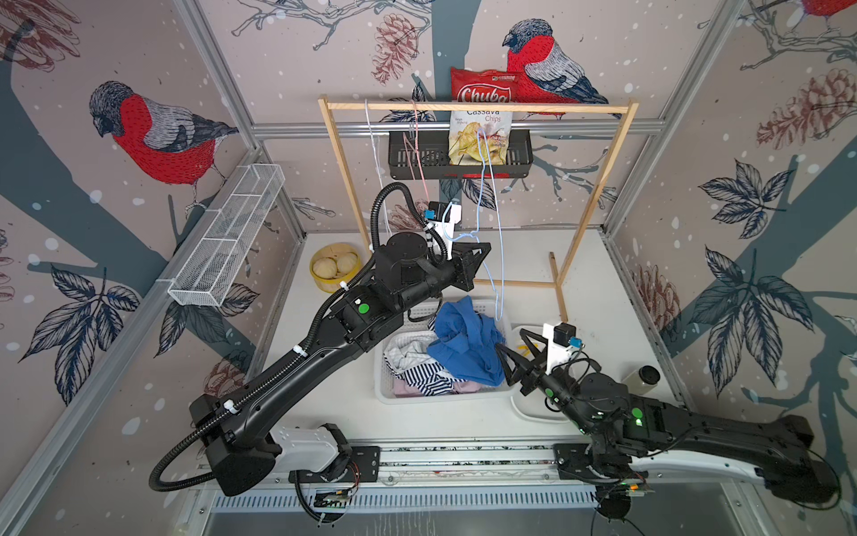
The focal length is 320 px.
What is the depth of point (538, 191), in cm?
120.1
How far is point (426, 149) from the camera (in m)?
0.972
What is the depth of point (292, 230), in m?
1.232
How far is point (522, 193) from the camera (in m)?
1.200
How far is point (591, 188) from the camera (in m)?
1.200
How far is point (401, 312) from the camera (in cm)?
46.7
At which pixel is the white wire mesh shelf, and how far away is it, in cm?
(249, 205), 87.4 cm
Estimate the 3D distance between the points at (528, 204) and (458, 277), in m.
0.797
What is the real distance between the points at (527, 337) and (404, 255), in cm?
37.6
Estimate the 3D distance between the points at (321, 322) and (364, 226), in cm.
49.4
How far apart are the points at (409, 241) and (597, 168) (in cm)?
93.5
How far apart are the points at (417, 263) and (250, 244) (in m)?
0.547
